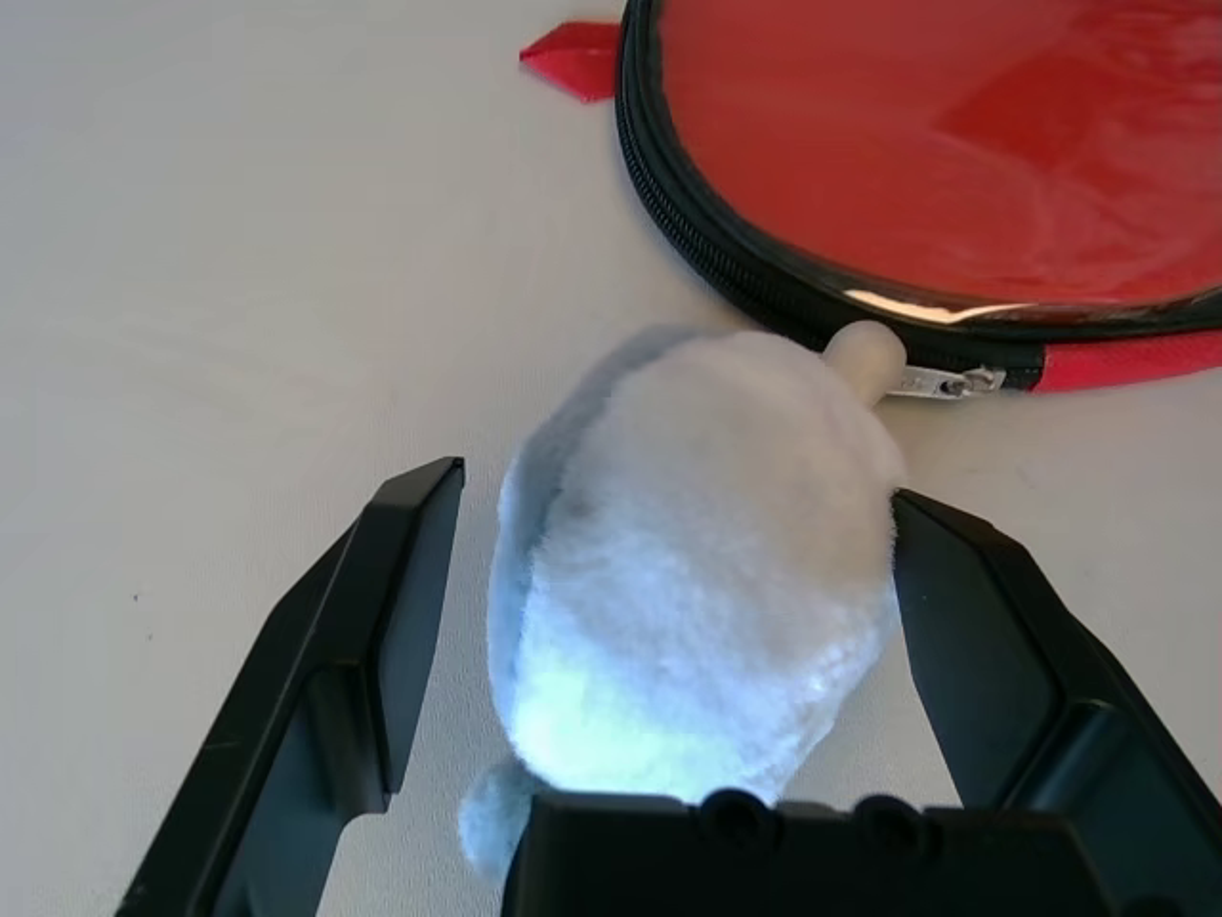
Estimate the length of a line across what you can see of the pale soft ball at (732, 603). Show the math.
Physical size ≈ 6.6 cm
Edge pixels: (489, 591), (895, 612)
Apparent size = √((895 − 489)² + (612 − 591)²) = 407 px
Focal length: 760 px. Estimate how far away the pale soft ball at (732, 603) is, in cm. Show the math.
Distance from the camera = focal length × physical size / apparent size = 760 × 6.6 / 407 = 12.3 cm
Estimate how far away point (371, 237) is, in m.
0.207
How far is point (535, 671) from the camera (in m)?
0.119
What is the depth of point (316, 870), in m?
0.079
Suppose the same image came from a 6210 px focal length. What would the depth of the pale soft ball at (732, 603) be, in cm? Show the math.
Distance from the camera = focal length × physical size / apparent size = 6210 × 6.6 / 407 = 100.7 cm
